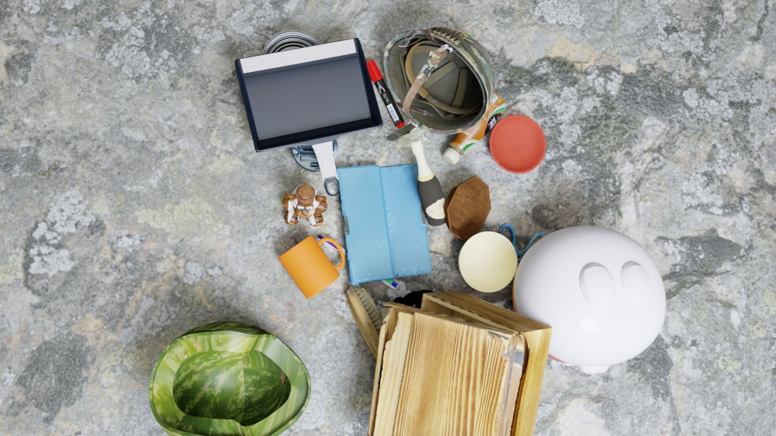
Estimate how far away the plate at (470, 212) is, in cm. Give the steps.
Endpoints: (465, 180), (465, 241)
True size ≈ 12.1 cm
Size in the image = 241 - 180 = 61 px
Focal length ≈ 560 px
Depth = focal length * true size / size in the image = 560 * 12.1 / 61 = 111.1 cm
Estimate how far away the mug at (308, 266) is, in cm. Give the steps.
Endpoints: (293, 280), (340, 246)
True size ≈ 11.2 cm
Size in the image = sqrt((340 - 293)^2 + (280 - 246)^2) = 58 px
Depth = focal length * true size / size in the image = 560 * 11.2 / 58 = 108.1 cm
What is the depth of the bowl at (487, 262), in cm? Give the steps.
Endpoints: (487, 231), (487, 292)
True size ≈ 12.4 cm
Size in the image = 292 - 231 = 61 px
Depth = focal length * true size / size in the image = 560 * 12.4 / 61 = 113.8 cm
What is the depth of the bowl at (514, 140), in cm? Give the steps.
Endpoints: (517, 114), (517, 173)
True size ≈ 12.2 cm
Size in the image = 173 - 114 = 59 px
Depth = focal length * true size / size in the image = 560 * 12.2 / 59 = 115.8 cm
